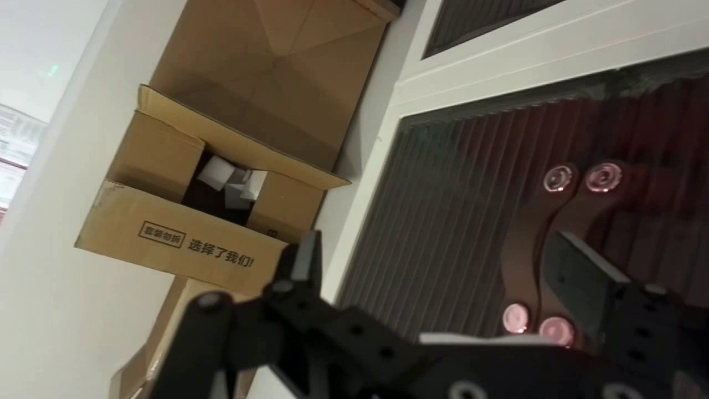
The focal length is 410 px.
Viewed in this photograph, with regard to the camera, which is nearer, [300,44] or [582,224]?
[582,224]

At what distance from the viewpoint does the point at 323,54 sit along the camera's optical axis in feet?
3.586

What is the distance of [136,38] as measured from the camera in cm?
109.7

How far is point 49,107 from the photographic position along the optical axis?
113.0 centimetres

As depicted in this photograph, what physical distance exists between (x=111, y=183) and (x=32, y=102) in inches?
19.54

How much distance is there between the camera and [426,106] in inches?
12.81

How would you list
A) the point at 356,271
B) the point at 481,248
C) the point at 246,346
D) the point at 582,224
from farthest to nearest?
the point at 356,271
the point at 481,248
the point at 582,224
the point at 246,346

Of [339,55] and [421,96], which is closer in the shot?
[421,96]

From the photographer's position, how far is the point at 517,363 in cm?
9.0

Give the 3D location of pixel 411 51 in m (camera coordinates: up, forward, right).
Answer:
(0.141, 0.386, 0.055)

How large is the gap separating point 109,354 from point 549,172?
4.215 feet

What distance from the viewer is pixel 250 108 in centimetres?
102.1

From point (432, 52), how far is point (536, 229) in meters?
0.211

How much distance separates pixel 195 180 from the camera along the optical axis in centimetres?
106.9

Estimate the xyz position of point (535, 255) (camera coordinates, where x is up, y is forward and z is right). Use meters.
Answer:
(-0.027, 0.196, 0.087)

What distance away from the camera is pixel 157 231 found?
0.916 m

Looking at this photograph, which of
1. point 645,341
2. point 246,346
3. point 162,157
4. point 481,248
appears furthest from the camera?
point 162,157

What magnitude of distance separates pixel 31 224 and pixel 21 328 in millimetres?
265

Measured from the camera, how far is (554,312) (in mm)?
179

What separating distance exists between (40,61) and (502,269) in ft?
4.483

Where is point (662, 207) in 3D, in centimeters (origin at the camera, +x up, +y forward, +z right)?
(-0.3, 16.5, 12.5)

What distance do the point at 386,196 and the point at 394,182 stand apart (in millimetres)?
13

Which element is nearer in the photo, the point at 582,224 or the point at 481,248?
the point at 582,224
